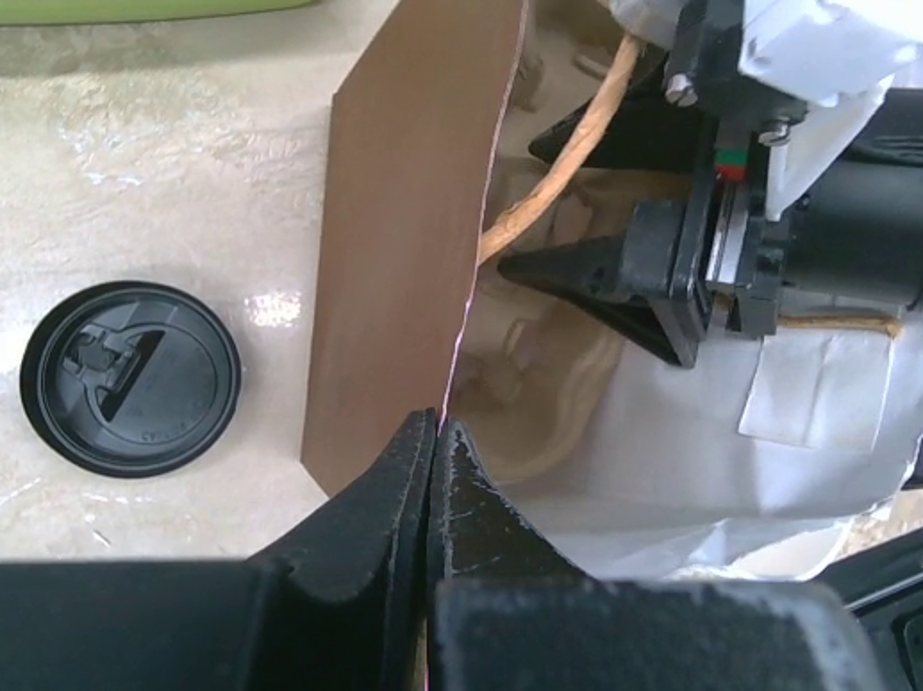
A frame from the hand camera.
Q1. Depth reading at the black lid located at [133, 368]?
A1. ~34 cm

Q2. How much is the width of the black lid located at [133, 368]?
A2. ~9 cm

